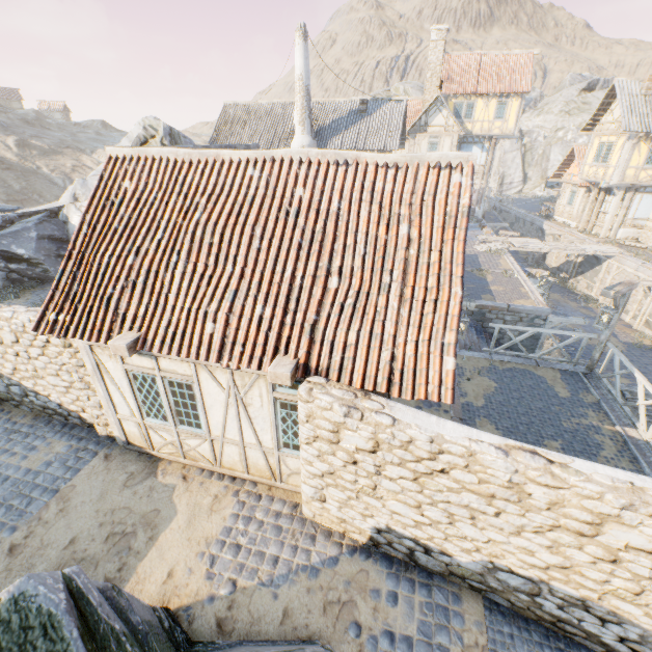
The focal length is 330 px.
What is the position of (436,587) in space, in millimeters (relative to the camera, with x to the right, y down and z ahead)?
(1768, 4174, 5283)

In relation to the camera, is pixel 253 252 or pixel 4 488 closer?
pixel 253 252

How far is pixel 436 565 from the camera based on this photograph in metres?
5.33

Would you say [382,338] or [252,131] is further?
[252,131]

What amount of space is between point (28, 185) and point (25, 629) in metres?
59.3

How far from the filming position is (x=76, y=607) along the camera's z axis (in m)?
3.12

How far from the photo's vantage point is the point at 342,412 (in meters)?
4.65

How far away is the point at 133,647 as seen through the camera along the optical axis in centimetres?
321

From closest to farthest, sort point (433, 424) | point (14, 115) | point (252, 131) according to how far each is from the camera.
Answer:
1. point (433, 424)
2. point (252, 131)
3. point (14, 115)

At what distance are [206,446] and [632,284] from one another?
11.4 meters

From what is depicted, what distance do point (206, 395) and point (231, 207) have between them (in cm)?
360

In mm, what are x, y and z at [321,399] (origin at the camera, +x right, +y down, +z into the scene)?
(-65, 1049, 4751)

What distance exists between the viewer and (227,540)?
5.90 m

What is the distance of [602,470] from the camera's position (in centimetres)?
374

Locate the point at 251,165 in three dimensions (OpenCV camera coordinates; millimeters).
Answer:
(-1482, -3204, 6662)

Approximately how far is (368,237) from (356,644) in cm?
614

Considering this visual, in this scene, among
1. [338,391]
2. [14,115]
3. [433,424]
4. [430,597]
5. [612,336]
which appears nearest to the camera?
[433,424]

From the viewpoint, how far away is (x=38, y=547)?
578 centimetres

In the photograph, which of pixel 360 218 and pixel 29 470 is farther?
pixel 29 470

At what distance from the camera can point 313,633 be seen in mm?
4775

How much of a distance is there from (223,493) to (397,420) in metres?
4.31

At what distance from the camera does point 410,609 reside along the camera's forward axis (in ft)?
16.5

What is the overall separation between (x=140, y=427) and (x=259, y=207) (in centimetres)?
524
